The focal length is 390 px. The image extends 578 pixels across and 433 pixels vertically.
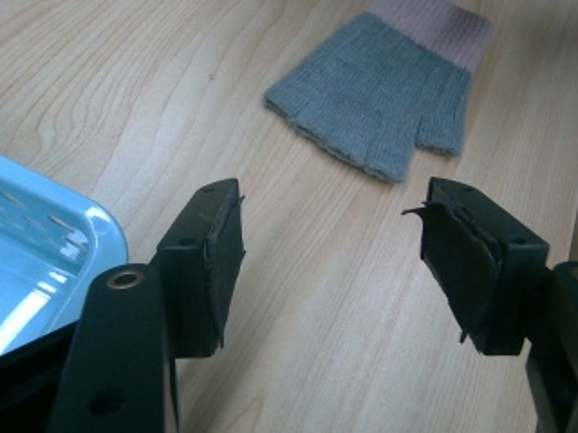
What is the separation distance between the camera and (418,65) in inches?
10.09

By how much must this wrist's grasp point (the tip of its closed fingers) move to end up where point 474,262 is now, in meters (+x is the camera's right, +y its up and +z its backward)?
(0.024, -0.008, 0.029)

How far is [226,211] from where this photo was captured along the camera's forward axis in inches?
3.77

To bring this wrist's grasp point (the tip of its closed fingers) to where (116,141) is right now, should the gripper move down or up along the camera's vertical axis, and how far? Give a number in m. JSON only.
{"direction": "up", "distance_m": 0.040}

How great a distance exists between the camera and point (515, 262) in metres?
0.073

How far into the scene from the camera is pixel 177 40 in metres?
0.235

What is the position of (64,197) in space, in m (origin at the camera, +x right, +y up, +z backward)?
(-0.058, 0.005, -0.103)

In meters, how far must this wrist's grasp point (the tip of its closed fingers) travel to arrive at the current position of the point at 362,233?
0.098

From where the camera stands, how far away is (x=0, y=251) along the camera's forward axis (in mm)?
171

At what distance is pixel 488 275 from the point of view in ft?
0.249

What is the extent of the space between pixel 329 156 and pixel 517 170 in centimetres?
12.4

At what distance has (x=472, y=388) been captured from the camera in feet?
0.604

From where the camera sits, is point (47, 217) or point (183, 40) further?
point (183, 40)

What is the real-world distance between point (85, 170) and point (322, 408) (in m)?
0.157

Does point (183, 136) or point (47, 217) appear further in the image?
point (183, 136)

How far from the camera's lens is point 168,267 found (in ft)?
0.262

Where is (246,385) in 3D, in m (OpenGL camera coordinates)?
(-0.018, -0.072, -0.169)

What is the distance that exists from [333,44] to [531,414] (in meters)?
0.233

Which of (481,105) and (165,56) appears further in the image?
(481,105)

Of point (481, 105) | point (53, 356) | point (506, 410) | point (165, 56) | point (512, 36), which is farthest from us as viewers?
point (512, 36)

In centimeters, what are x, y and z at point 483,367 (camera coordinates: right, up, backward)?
(9.6, -7.5, -18.9)

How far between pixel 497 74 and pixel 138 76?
0.240 m

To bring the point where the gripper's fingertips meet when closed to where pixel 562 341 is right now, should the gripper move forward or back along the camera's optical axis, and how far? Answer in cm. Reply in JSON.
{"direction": "back", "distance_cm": 4.8}

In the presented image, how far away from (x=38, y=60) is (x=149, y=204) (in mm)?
104

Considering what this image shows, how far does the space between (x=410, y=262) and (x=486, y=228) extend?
128 mm

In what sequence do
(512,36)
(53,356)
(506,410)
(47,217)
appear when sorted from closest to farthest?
1. (53,356)
2. (47,217)
3. (506,410)
4. (512,36)

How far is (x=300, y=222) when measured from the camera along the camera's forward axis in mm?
202
